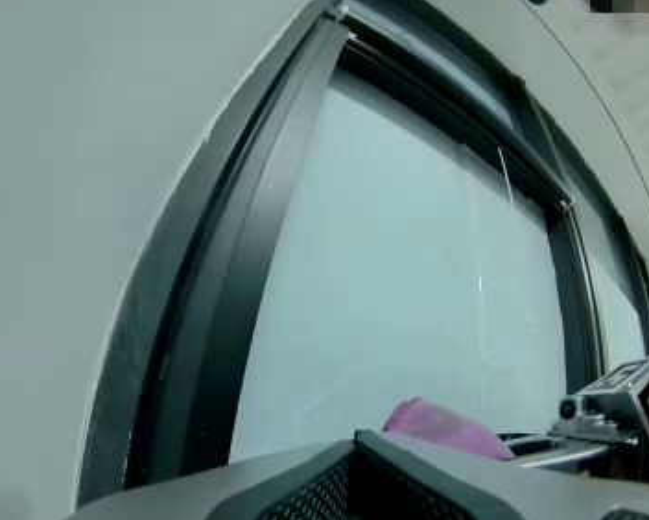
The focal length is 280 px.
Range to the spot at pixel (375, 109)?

541 mm or so.

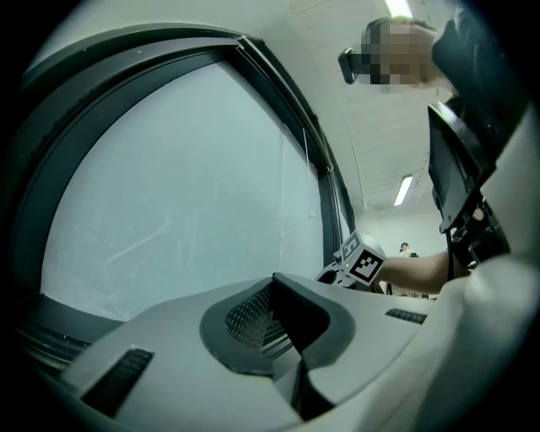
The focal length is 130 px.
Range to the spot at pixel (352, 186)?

2136 mm or so.

